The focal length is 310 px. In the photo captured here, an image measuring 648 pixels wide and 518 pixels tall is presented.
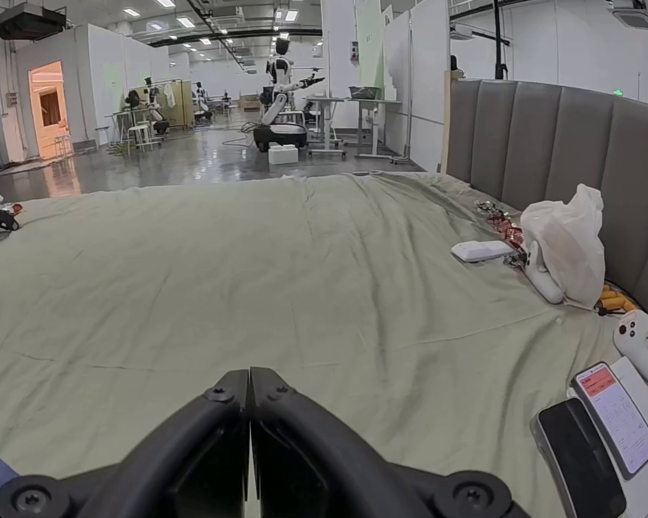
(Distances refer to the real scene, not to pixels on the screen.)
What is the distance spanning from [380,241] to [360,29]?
430.7 centimetres

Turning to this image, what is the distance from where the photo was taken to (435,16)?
2.090 metres

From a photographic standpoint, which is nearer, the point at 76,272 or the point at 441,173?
the point at 76,272

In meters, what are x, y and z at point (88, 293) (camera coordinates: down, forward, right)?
(0.062, 0.391, -0.367)

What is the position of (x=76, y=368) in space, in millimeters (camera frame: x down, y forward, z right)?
(137, 266, -277)

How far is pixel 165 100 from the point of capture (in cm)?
539.8

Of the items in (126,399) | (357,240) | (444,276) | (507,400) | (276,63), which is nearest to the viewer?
(126,399)

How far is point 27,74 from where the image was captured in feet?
12.037

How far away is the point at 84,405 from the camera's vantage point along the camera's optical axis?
0.752ft

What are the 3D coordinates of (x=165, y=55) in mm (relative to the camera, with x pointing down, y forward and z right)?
(-4508, 5197, -3283)

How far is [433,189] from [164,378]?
2.635 ft

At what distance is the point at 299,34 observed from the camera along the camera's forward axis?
563.5 cm

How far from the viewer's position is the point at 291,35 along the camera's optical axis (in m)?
5.643

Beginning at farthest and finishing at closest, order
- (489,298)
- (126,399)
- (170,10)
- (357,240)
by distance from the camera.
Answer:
1. (170,10)
2. (357,240)
3. (489,298)
4. (126,399)

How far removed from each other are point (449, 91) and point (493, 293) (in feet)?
2.713

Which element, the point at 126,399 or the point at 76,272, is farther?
the point at 76,272

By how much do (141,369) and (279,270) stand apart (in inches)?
10.33

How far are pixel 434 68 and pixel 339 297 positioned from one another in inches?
110.15

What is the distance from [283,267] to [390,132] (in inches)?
151.48

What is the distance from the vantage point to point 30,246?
0.503 m

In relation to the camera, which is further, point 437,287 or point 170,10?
point 170,10

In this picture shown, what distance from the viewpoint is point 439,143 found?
2.539 meters

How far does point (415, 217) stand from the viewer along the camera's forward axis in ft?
2.314
